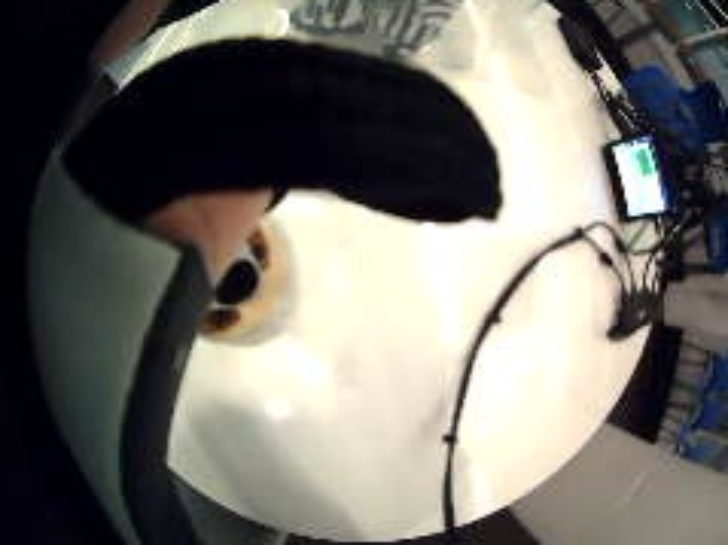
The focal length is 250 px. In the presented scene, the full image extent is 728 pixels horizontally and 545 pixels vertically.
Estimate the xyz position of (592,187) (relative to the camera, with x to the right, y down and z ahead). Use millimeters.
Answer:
(286, -109, 210)

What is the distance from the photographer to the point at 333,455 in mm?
195

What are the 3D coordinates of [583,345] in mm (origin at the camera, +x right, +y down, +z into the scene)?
(262, 99, 216)

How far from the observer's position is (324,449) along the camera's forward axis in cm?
19.4

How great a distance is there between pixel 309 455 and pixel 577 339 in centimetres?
32.0

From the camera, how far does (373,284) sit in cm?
19.0

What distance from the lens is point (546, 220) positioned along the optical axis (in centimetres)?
20.3

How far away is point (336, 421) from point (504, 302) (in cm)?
17.8

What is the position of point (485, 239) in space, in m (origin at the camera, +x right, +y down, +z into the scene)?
(0.104, -0.029, 0.196)

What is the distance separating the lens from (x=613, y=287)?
22.0cm

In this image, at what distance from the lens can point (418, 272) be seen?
192 mm

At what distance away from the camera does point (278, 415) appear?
0.191 metres

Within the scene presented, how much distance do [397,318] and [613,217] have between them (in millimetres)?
335

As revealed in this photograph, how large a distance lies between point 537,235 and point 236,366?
303 millimetres

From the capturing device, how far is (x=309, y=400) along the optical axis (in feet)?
0.630

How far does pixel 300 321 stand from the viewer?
0.189 meters

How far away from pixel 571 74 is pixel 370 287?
0.448 metres

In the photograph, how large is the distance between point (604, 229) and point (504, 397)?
255 mm
